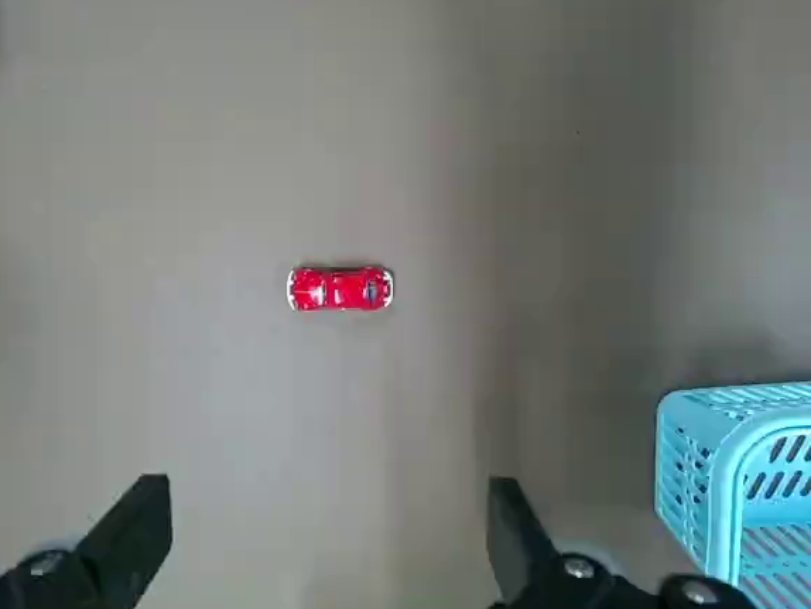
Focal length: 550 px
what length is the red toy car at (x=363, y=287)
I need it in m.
0.118
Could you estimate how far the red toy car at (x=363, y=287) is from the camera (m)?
0.601
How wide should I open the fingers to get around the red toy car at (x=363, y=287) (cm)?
4.4
